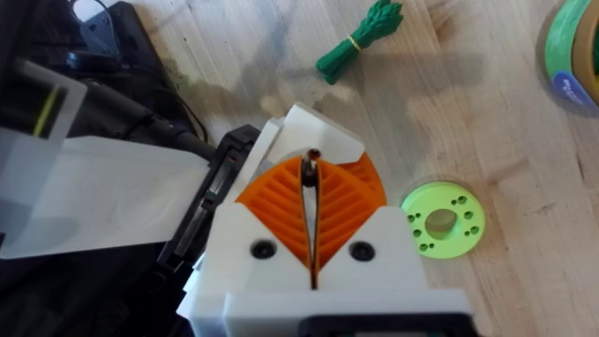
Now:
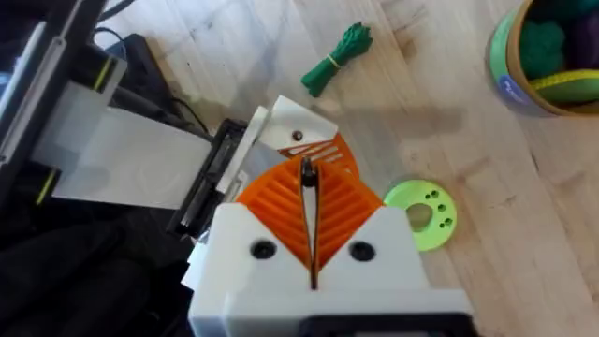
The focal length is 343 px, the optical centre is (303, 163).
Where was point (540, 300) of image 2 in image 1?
[565, 313]
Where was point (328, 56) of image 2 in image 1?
[349, 37]
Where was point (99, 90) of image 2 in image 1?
[43, 135]
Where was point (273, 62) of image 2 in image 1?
[284, 40]
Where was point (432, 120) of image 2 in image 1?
[466, 115]
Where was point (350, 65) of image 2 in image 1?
[374, 47]
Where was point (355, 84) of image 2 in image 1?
[378, 70]
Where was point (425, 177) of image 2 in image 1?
[451, 179]
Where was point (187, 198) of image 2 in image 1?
[181, 227]
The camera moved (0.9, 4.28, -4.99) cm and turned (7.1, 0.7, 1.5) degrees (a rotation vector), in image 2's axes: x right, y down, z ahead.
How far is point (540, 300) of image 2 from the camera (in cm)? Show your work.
Same point in image 1: (565, 313)
Lens distortion: small
With the camera's turn undone = (565, 313) rotated by (-7.1, -0.7, -1.5) degrees = (579, 358)
Disparity in y = 358 − 300 = 58 px
Pixels from centre = 358 − 163 = 195 px
Depth = (focal length × move down − pixels from centre × move ahead) / disparity = (343 × 4.28 − 195 × (-4.99)) / 58 = (1468.04 − (-973.05)) / 58 = 2441.09 / 58 = 42.1 cm
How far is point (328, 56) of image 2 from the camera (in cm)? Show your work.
Same point in image 1: (349, 37)
Lens distortion: small
With the camera's turn undone = (349, 37) rotated by (-7.1, -0.7, -1.5) degrees = (340, 82)
Disparity in y = 82 − 56 = 26 px
Pixels from centre = 82 − 163 = -81 px
Depth = (focal length × move down − pixels from centre × move ahead) / disparity = (343 × 4.28 − (-81) × (-4.99)) / 26 = (1468.04 − 404.19) / 26 = 1063.85 / 26 = 40.9 cm
